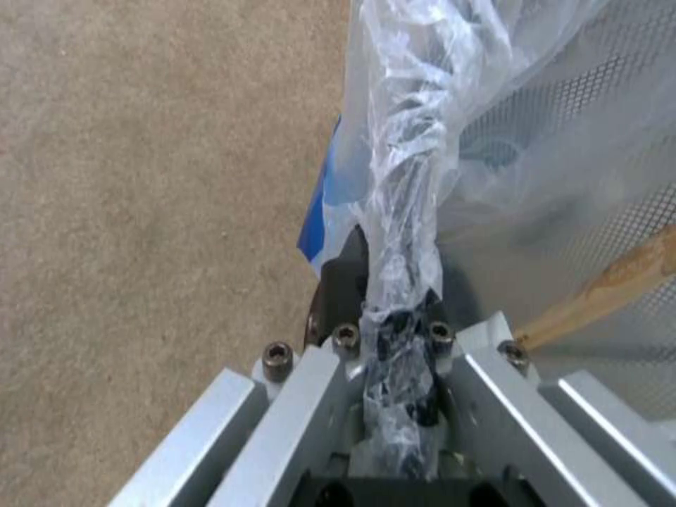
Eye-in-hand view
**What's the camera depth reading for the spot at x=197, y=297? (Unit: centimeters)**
36 centimetres

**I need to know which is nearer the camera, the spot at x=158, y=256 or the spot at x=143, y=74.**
the spot at x=158, y=256

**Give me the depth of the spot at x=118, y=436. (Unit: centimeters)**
31 centimetres

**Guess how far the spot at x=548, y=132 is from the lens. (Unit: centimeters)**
19 centimetres

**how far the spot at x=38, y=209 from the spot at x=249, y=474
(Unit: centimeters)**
41 centimetres

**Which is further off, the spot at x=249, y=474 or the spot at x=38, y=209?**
the spot at x=38, y=209

